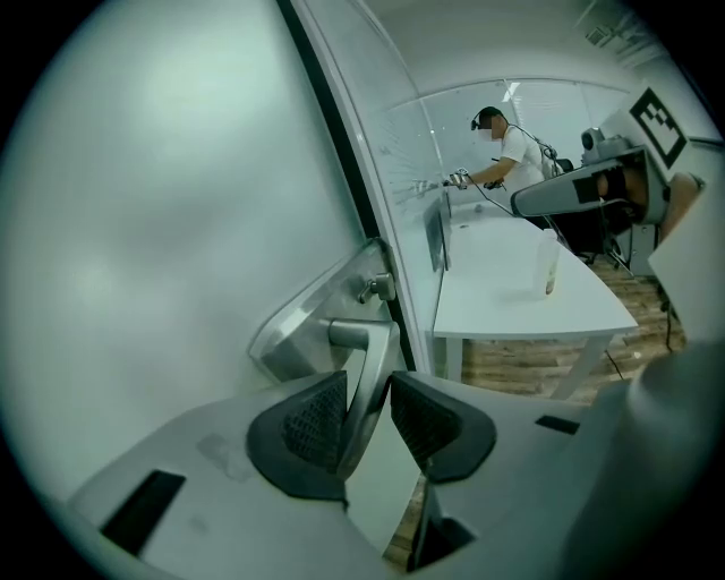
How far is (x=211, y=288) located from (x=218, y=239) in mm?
28

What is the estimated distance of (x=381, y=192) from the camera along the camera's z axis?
0.640 feet

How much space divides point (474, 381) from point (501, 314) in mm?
748

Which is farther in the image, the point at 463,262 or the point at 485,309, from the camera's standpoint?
the point at 463,262

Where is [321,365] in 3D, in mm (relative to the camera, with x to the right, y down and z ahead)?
(-32, 56, 117)

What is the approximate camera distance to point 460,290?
1.775 feet

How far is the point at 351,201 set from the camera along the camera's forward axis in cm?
19.2

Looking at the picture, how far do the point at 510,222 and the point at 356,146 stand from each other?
51.82 inches

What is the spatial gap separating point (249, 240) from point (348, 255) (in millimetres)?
106

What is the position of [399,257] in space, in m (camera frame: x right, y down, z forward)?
(0.047, -0.043, 0.229)

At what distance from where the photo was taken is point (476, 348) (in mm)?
1049

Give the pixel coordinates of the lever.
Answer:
(366, 364)

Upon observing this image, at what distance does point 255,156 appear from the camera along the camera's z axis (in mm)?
92

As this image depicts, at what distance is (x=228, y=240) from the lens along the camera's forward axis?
84mm

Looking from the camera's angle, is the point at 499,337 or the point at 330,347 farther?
the point at 499,337

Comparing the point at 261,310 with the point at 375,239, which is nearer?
the point at 261,310

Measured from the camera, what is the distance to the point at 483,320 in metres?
0.41

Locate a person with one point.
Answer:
(506, 154)

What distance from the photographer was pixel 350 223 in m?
0.19
